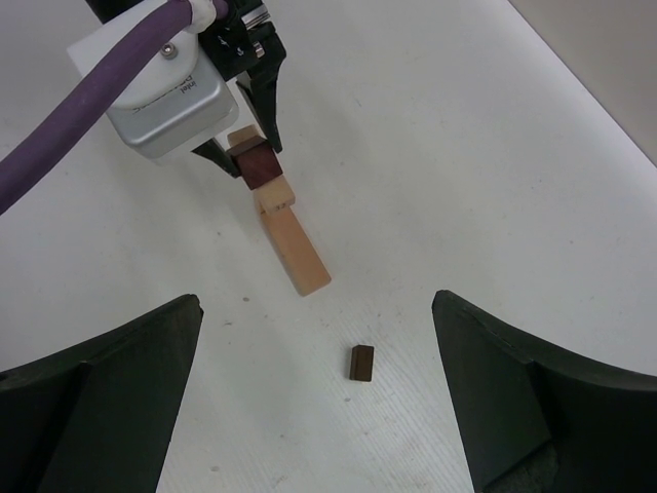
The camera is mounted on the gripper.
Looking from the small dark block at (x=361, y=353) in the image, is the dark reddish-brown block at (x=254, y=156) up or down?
up
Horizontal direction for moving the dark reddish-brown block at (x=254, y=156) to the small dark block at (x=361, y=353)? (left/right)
right
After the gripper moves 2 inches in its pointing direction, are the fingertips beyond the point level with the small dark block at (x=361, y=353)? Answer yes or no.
no
